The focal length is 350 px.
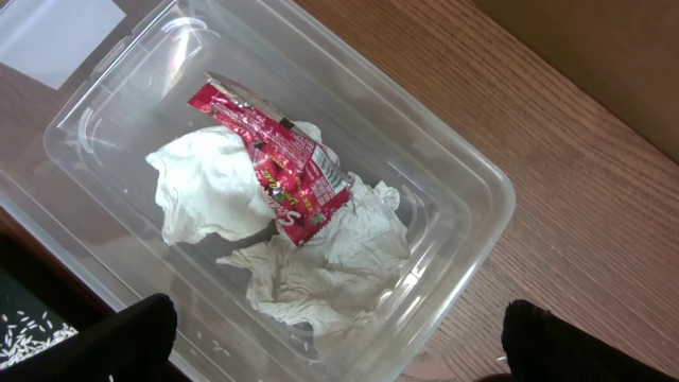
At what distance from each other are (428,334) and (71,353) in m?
0.153

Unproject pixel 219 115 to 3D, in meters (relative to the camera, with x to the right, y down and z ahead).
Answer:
(-0.085, -0.054, 0.242)

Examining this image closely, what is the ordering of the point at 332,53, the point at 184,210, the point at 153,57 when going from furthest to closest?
the point at 153,57 → the point at 184,210 → the point at 332,53

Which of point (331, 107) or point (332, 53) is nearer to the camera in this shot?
point (332, 53)

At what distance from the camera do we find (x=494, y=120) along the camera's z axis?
29.4cm

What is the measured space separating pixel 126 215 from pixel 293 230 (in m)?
0.149

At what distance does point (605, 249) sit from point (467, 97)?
0.171m

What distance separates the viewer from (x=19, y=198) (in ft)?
0.923

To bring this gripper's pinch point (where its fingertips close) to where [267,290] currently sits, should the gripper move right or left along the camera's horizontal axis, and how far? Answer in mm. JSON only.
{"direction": "left", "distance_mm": 53}

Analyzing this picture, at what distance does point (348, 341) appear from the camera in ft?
0.888

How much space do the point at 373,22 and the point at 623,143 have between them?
0.238m

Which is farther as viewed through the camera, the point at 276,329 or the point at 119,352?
the point at 276,329

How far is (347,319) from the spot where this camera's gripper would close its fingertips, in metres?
0.169

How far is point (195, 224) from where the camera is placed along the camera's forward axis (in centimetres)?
27.3

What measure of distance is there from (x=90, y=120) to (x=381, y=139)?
248mm

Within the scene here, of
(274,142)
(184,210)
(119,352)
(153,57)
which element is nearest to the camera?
(119,352)

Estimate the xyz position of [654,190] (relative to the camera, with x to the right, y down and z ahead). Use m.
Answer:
(0.264, -0.001, 0.287)

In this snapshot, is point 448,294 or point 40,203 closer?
point 448,294

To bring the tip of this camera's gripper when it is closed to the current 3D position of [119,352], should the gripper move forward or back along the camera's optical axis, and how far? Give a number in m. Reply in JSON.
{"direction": "back", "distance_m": 0.023}

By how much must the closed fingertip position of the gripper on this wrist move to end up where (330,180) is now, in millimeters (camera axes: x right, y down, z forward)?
(-6, -42, 144)

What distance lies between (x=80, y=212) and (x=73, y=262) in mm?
42

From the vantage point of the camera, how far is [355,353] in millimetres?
272

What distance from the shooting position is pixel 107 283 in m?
0.279

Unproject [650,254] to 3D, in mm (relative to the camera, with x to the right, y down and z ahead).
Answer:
(256, 51, 282)

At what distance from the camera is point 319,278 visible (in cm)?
25.8

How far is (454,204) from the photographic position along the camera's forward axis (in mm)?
280

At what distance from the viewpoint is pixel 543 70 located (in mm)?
298
